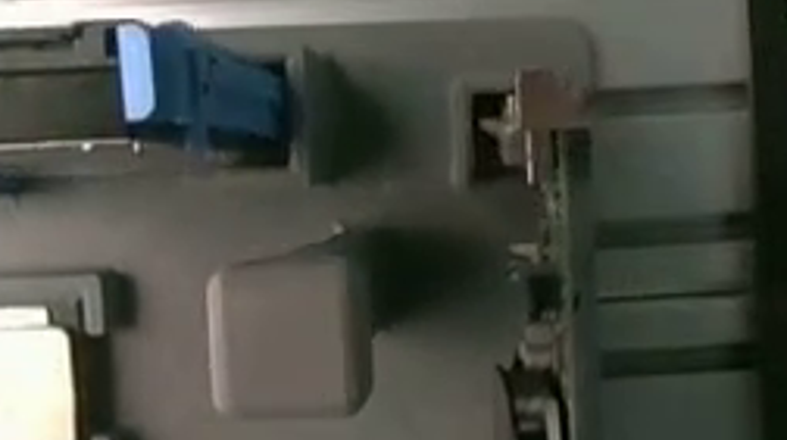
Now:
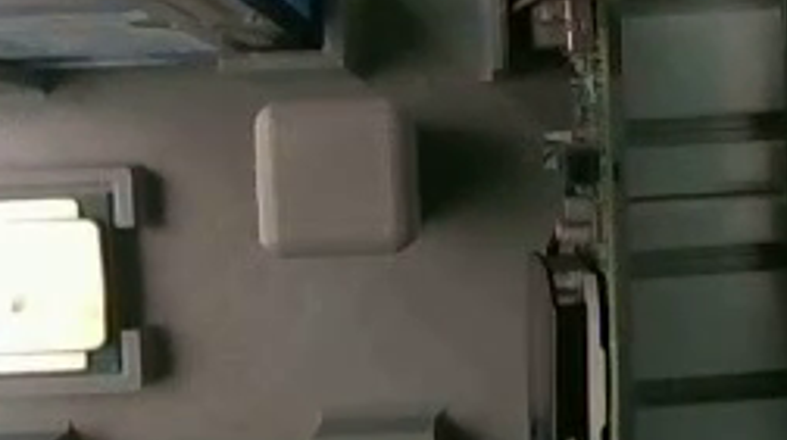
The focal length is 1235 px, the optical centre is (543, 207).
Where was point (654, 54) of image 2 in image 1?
[625, 156]
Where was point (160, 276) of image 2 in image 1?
[132, 379]
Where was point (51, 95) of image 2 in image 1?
[21, 201]
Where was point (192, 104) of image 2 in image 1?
[162, 209]
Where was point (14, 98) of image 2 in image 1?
out of view
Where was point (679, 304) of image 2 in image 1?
[648, 404]
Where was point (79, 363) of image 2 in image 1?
out of view
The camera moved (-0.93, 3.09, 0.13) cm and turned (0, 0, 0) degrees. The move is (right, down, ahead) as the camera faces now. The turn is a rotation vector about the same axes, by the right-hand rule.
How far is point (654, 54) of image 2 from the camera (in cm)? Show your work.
Same point in image 1: (625, 156)
Lens distortion: small
Without the rotation = (625, 156) rotated by (0, 0, 0) degrees = (625, 156)
Parallax in y = 156 - 54 = 102 px
Pixels from centre = 156 - 207 = -51 px
Depth = (focal length · move down - pixels from centre · move ahead) / parallax = (1235 · 3.09 - (-51) · 0.13) / 102 = (3816.15 - (-6.63)) / 102 = 3822.78 / 102 = 37.5 cm
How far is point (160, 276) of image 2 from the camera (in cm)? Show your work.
Same point in image 1: (132, 379)
Lens distortion: small
Without the rotation = (132, 379) rotated by (0, 0, 0) degrees = (132, 379)
Parallax in y = 379 - 276 = 103 px
Pixels from centre = 379 - 207 = 172 px
Depth = (focal length · move down - pixels from centre · move ahead) / parallax = (1235 · 3.09 - 172 · 0.13) / 103 = (3816.15 - 22.36) / 103 = 3793.79 / 103 = 36.8 cm
